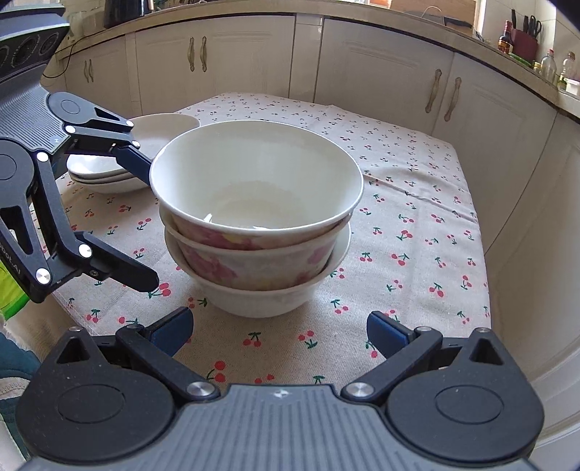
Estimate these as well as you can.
The depth of the spot at column 246, row 370 exceeds that of the spot at column 187, row 237 by 0.038 meters.
The distance separating the spot at column 246, row 370 and the spot at column 382, row 262 is roughly 0.138 meters.
Seen from the camera, the spot at column 427, row 150 lies at a depth of 0.417 meters.
Seen from the camera, the spot at column 107, row 127 lies at a depth of 0.161 meters.
